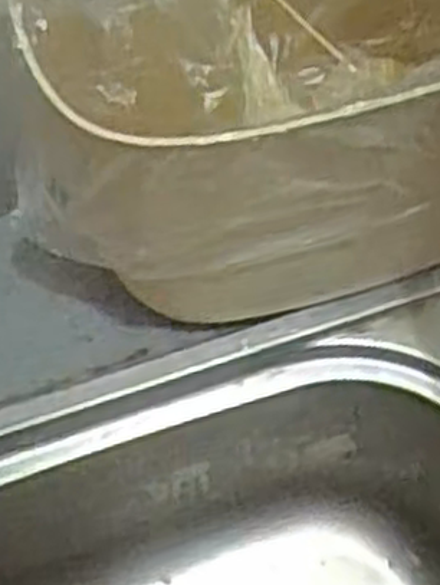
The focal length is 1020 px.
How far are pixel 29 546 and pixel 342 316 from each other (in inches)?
8.75

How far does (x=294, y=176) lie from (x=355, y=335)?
16.6 cm

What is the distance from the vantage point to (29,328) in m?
0.534

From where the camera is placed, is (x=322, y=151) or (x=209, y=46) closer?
(x=322, y=151)

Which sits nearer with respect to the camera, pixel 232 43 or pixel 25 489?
pixel 232 43

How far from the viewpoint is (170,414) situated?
51.6 centimetres

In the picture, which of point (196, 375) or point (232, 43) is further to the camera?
point (196, 375)

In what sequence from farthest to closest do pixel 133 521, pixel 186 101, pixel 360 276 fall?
pixel 133 521 > pixel 360 276 > pixel 186 101

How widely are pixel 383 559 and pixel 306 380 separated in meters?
0.181

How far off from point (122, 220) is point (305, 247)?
0.086 meters

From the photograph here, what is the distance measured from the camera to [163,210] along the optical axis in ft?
1.256

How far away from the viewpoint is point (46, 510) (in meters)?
0.557

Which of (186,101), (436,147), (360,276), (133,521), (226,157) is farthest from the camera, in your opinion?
(133,521)

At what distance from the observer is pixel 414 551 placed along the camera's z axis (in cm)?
64.4

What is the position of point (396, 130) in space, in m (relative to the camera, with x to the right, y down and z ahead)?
(0.066, -0.060, 0.372)

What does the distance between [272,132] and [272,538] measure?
366mm

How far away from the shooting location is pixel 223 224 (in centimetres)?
39.4

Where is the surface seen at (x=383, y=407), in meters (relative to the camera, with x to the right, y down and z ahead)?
(0.087, 0.060, 0.543)

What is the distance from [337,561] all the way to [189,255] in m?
0.304

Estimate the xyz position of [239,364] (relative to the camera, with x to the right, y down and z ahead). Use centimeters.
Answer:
(1.0, 3.6, 51.9)

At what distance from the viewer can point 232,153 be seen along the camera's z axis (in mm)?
354

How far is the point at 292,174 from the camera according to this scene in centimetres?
37.5

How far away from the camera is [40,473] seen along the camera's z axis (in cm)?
51.7
